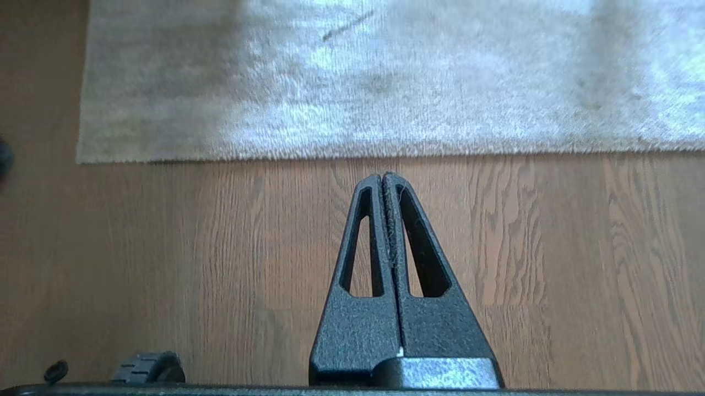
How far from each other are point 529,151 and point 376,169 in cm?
28.0

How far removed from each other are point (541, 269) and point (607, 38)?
1.509 ft

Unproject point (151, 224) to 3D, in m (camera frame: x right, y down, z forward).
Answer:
(-0.363, 0.041, 0.640)

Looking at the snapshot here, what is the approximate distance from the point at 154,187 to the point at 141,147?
7.6cm

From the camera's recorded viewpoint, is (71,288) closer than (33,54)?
Yes

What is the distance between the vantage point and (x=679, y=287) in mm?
610

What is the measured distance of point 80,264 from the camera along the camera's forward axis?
631 mm

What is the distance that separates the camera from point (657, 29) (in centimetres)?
67.0

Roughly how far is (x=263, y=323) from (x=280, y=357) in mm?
64

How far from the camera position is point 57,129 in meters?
0.667

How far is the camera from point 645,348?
591 millimetres

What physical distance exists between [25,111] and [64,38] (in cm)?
16.0

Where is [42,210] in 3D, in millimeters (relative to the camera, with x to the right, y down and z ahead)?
(-567, 16, 647)

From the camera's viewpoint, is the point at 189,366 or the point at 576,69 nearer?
the point at 189,366

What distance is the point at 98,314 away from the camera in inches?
24.31

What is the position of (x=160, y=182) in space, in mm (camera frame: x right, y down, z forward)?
(-353, -34, 650)

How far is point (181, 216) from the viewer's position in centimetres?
64.0

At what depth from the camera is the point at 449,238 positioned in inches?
24.33

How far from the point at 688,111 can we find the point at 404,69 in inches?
20.75

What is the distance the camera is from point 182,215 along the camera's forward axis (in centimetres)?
64.1

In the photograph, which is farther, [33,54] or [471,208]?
[33,54]
